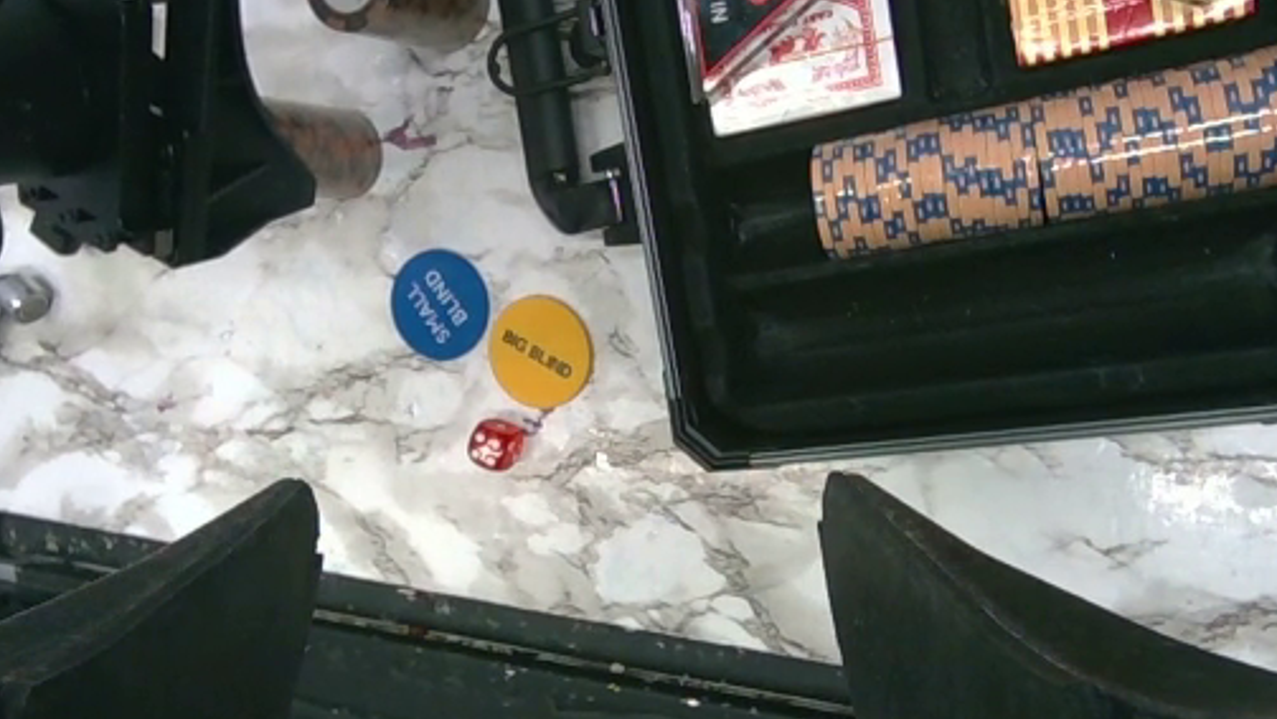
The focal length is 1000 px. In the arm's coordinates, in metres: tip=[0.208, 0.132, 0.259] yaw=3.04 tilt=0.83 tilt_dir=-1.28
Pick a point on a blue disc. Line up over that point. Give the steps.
Blue disc: at (437, 295)
Spot straight below the gripper: (850, 348)
Gap right in the picture ≈ -0.180 m
Gap up in the picture ≈ 0.019 m
Picture right, in the arm's axes = (cos(yaw), sin(yaw)) = (cos(3.04), sin(3.04)) = (-0.995, 0.101)
Picture up, in the arm's axes = (-sin(yaw), cos(yaw)) = (-0.101, -0.995)
Move = gap right × picture right + gap up × picture up = -0.180 × (-0.995, 0.101) + 0.019 × (-0.101, -0.995) = (0.177, -0.037) m
Goal = tip + move = (0.208, 0.132) + (0.177, -0.037) = (0.385, 0.095) m
Length of the move = √(0.177² + (-0.037)²) = 0.181 m
Already lined up (within 0.02 m)? 0.181 ≥ 0.02, so no
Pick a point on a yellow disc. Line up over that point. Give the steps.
Yellow disc: at (539, 346)
Spot straight below the gripper: (850, 348)
Gap right in the picture ≈ -0.131 m
Gap up in the picture ≈ -0.003 m
Picture right, in the arm's axes = (cos(yaw), sin(yaw)) = (cos(3.04), sin(3.04)) = (-0.995, 0.101)
Picture up, in the arm's axes = (-sin(yaw), cos(yaw)) = (-0.101, -0.995)
Move = gap right × picture right + gap up × picture up = -0.131 × (-0.995, 0.101) + (-0.003) × (-0.101, -0.995) = (0.131, -0.010) m
Goal = tip + move = (0.208, 0.132) + (0.131, -0.010) = (0.339, 0.122) m
Length of the move = √(0.131² + (-0.010)²) = 0.131 m
Already lined up (within 0.02 m)? 0.131 ≥ 0.02, so no
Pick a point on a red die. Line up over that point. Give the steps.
Red die: at (501, 438)
Spot straight below the gripper: (850, 348)
Gap right in the picture ≈ -0.145 m
Gap up in the picture ≈ -0.042 m
Picture right, in the arm's axes = (cos(yaw), sin(yaw)) = (cos(3.04), sin(3.04)) = (-0.995, 0.101)
Picture up, in the arm's axes = (-sin(yaw), cos(yaw)) = (-0.101, -0.995)
Move = gap right × picture right + gap up × picture up = -0.145 × (-0.995, 0.101) + (-0.042) × (-0.101, -0.995) = (0.149, 0.027) m
Goal = tip + move = (0.208, 0.132) + (0.149, 0.027) = (0.357, 0.159) m
Length of the move = √(0.149² + 0.027²) = 0.151 m
Already lined up (within 0.02 m)? 0.151 ≥ 0.02, so no
